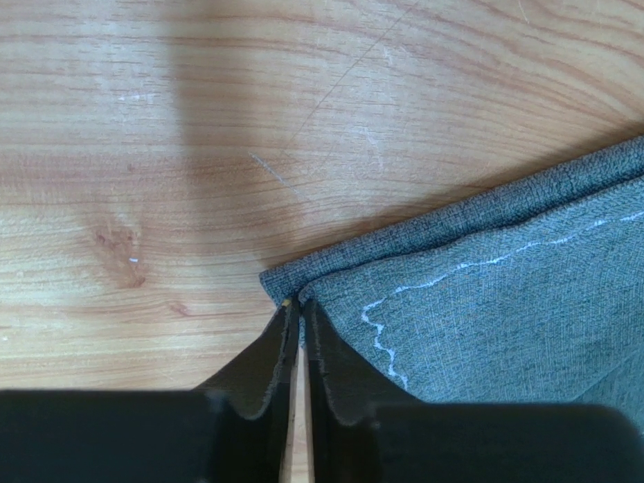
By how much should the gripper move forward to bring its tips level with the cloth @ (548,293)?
2.6 cm forward.
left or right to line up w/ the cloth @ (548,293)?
Easy: right.
